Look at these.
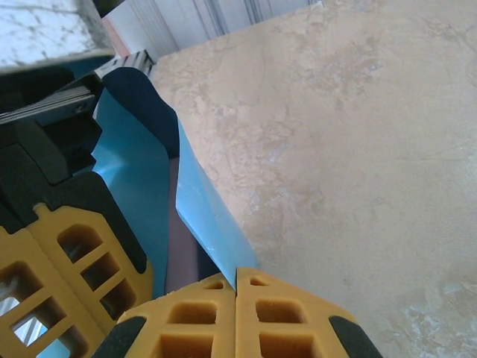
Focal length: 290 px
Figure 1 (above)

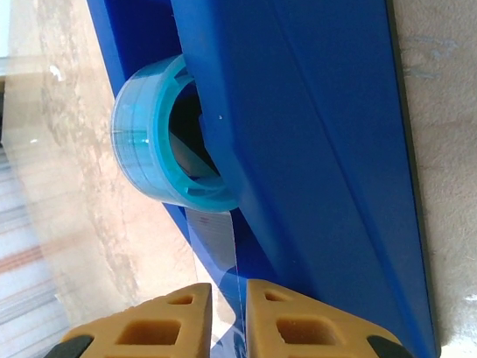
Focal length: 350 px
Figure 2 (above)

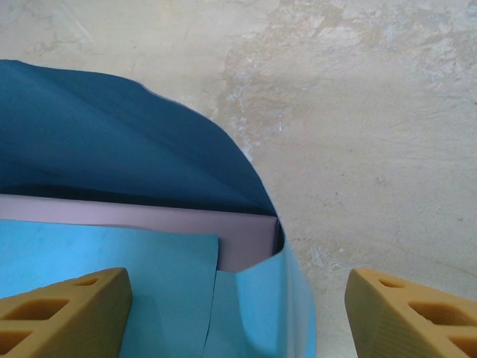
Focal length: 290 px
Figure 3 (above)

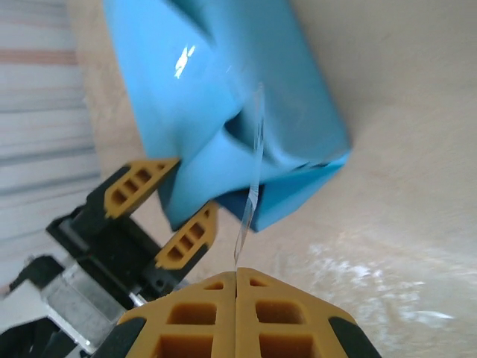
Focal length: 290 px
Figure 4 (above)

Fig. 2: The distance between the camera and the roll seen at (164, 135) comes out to seven centimetres.
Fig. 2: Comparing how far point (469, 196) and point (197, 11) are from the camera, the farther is point (469, 196).
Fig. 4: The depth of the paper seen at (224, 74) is sixteen centimetres.
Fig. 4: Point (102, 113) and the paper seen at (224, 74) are fifty-three centimetres apart.
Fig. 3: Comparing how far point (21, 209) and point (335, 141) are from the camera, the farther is point (335, 141).
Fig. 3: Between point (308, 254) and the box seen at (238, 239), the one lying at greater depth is point (308, 254).
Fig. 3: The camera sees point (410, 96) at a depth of twenty-five centimetres.
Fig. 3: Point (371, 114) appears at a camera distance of twenty-six centimetres.
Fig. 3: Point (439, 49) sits twenty-six centimetres from the camera.
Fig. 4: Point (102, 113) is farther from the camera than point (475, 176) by forty-seven centimetres.
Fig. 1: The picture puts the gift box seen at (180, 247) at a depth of thirteen centimetres.
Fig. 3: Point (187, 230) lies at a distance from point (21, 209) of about seven centimetres.
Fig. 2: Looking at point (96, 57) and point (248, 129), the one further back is point (96, 57).
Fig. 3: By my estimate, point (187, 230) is eleven centimetres from the camera.
